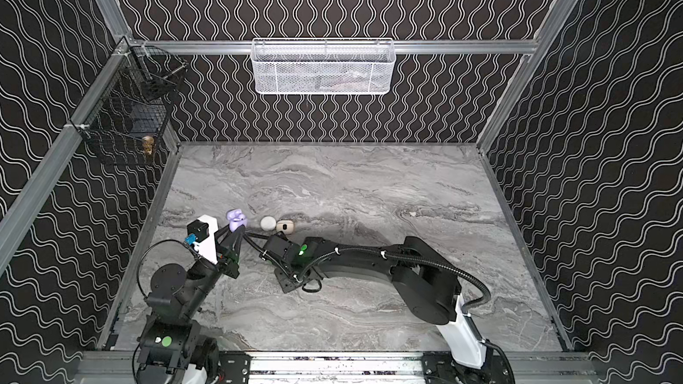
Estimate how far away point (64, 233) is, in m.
0.728
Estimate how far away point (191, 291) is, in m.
0.561
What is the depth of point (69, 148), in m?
0.688
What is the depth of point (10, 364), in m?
0.595
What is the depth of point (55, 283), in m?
0.699
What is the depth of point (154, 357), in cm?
53.1
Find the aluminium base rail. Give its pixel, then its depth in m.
(99, 371), 0.777 m
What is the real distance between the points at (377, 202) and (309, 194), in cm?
22.7
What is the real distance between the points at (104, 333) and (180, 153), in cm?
62.2
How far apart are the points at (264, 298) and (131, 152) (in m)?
0.588
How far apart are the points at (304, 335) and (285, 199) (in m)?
0.422
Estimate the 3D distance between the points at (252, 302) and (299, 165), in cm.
50.0
